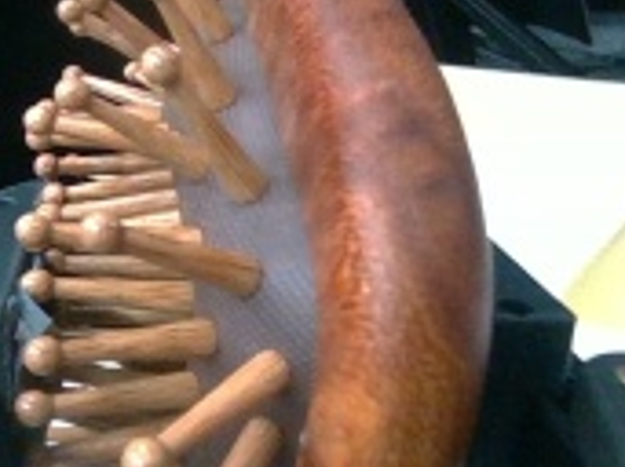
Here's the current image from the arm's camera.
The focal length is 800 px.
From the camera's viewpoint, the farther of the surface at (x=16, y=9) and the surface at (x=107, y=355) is the surface at (x=16, y=9).
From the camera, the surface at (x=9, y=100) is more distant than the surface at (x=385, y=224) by 1018 millimeters.
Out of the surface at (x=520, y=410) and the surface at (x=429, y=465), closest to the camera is the surface at (x=429, y=465).
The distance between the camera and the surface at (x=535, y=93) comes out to 562 millimeters.
